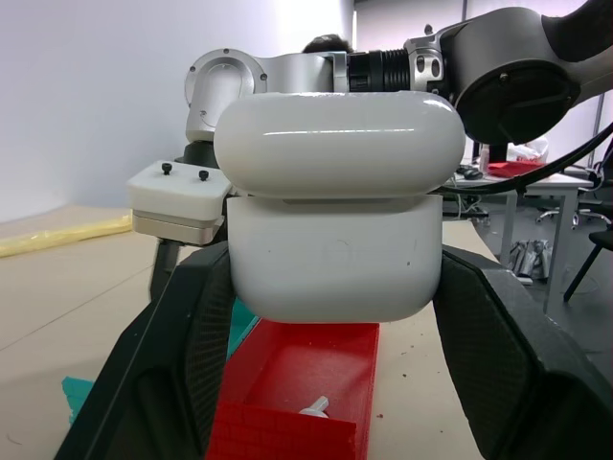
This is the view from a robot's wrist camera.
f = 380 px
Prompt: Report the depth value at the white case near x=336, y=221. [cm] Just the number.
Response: 8.3

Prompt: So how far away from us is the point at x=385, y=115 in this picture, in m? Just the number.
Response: 0.074

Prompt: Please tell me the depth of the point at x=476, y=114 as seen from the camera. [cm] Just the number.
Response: 24.5

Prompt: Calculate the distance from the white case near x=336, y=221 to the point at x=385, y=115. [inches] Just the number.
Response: 1.0

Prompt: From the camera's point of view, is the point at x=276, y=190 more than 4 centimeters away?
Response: yes

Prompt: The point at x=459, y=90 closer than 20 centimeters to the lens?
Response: no

